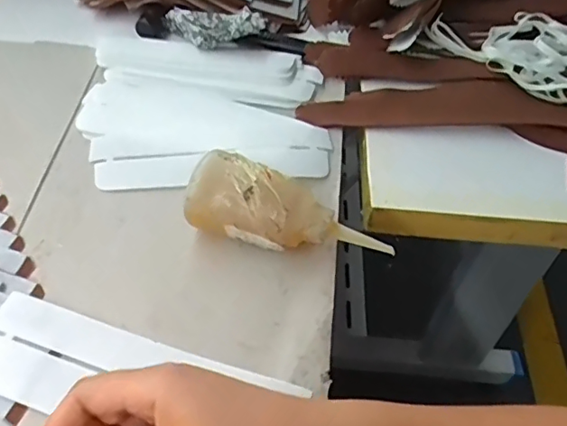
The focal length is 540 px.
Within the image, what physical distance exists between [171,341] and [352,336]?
93.2 centimetres

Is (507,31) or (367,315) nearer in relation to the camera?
(507,31)

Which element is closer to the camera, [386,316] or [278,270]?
[278,270]

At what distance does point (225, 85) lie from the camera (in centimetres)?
57.3

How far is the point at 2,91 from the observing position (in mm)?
567

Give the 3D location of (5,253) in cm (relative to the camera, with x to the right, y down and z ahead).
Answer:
(-22.0, 3.2, 43.0)

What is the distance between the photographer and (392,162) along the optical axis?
53.0 cm

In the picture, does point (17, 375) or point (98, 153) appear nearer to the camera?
point (17, 375)

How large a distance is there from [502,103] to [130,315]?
424mm

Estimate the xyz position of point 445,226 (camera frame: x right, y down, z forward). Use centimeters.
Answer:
(14.8, 1.3, 49.6)

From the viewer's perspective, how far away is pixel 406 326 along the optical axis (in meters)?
1.159

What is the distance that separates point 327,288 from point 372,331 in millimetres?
849

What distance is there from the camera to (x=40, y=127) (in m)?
0.531

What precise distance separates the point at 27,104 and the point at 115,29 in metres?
0.147

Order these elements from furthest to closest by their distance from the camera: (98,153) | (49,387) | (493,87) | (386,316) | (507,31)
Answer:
(386,316) > (507,31) > (493,87) > (98,153) > (49,387)

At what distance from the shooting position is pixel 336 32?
668 mm

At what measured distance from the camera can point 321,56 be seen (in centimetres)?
61.1

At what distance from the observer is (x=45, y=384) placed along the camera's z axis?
0.361 meters

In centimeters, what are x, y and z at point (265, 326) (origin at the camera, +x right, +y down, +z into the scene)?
(-1.3, 8.3, 39.8)

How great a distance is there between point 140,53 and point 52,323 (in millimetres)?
332

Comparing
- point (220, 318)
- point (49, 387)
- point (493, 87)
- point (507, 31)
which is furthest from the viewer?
point (507, 31)

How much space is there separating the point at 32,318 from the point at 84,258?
62 millimetres

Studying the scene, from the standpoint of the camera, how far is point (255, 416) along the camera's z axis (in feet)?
0.794
